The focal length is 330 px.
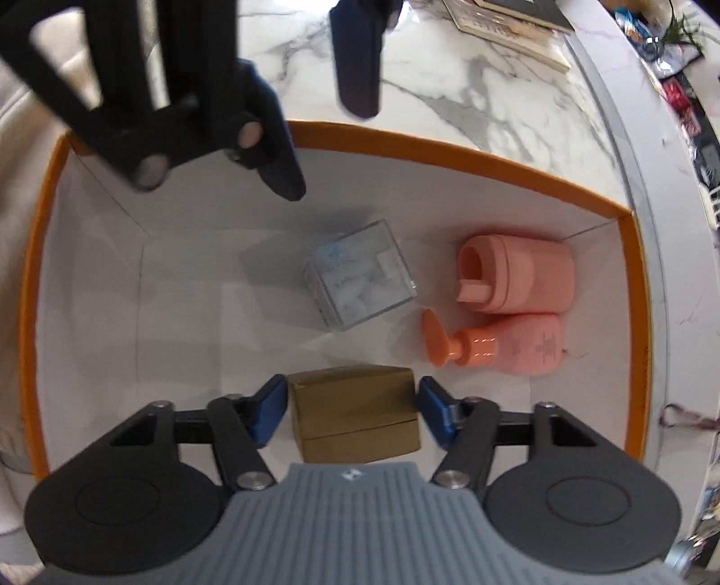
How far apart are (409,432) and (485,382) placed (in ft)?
0.397

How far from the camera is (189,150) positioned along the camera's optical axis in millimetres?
66

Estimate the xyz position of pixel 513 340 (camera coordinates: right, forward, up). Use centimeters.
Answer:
(10.4, 20.5, -2.5)

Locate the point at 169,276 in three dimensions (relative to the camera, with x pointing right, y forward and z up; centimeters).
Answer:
(-11.8, 19.1, 1.6)

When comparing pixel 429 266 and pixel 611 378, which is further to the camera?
pixel 429 266

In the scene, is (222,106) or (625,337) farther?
(625,337)

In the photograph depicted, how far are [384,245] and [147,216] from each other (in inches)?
5.53

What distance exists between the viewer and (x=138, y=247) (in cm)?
18.1

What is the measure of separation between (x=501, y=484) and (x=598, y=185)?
1.396 feet

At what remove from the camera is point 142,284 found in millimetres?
186

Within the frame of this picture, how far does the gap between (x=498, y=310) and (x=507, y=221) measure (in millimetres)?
57

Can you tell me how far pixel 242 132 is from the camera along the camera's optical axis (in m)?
0.075

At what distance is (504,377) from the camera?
0.773 ft

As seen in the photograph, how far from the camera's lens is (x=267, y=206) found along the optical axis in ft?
0.568

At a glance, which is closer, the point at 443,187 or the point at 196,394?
the point at 443,187

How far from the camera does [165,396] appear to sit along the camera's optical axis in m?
0.182

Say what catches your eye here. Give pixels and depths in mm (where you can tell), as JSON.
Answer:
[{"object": "gold-brown carton", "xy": [353, 418], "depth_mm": 133}, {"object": "clear cube", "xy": [360, 274]}, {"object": "pump bottle", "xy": [504, 347], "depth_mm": 205}, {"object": "wide pink tub", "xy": [518, 274], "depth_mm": 196}, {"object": "open box", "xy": [450, 155], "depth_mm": 125}]

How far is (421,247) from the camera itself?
233 mm
